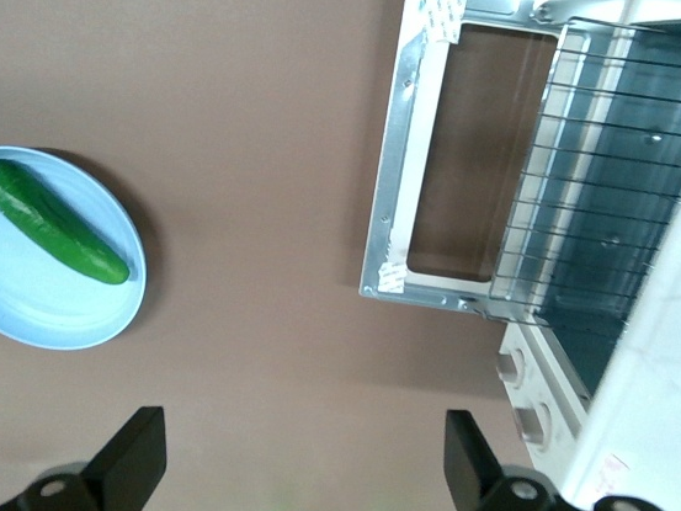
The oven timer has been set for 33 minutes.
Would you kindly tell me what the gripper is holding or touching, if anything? The gripper is not holding or touching anything.
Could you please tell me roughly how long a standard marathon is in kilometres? About 42 kilometres
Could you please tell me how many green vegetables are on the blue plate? There is one green vegetable on the plate.
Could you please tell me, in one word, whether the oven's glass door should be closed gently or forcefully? Gently
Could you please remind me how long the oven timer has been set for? The oven timer has been set for 33 minutes.
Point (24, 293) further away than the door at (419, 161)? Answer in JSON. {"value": true}
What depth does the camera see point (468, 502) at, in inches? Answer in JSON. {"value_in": 4.3}
